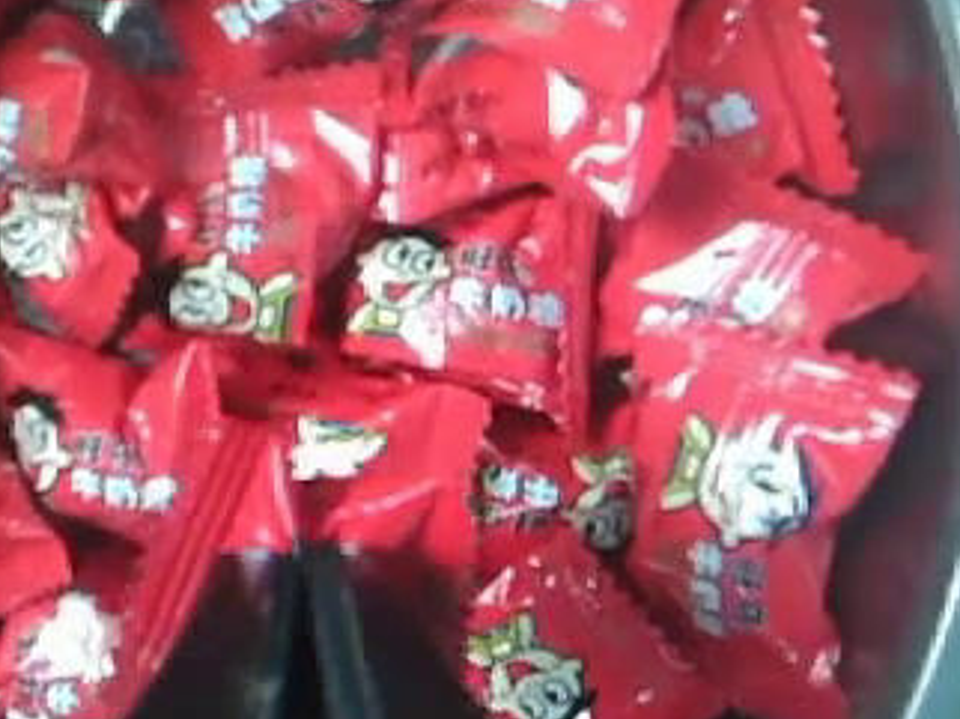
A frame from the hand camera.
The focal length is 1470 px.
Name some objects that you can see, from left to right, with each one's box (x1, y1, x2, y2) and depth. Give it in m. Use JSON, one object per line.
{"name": "red wrapped candy", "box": [164, 69, 382, 346], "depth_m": 0.167}
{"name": "red wrapped candy", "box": [343, 194, 596, 430], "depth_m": 0.169}
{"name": "red wrapped candy", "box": [471, 415, 635, 579], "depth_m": 0.170}
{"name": "red wrapped candy", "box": [599, 155, 924, 355], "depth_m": 0.163}

